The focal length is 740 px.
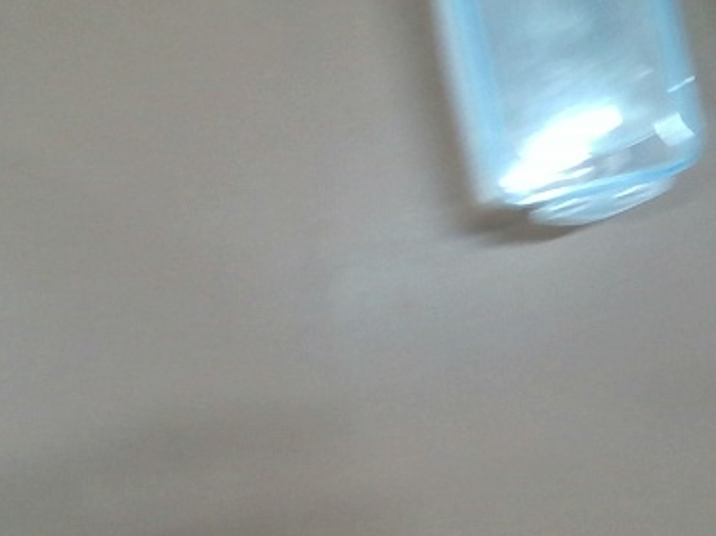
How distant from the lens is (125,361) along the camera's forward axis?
0.498m

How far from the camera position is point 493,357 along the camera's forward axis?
51.2cm

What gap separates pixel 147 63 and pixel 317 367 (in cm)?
23.6

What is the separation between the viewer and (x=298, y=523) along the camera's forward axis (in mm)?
497

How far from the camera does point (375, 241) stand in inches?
20.16

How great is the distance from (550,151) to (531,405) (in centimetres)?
17.4

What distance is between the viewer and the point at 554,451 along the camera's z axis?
51.0cm

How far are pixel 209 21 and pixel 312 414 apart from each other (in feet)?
0.908

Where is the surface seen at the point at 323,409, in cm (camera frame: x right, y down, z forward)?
(-2.4, 9.7, 50.2)

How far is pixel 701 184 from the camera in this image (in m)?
0.531

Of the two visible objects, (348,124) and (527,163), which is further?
(348,124)

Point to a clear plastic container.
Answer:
(562, 48)

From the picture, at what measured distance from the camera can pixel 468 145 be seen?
20.50 inches

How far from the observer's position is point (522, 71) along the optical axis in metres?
0.477

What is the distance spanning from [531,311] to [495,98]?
147 mm

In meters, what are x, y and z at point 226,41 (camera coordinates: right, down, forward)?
(-0.089, -0.153, 0.516)

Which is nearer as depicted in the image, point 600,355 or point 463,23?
point 463,23
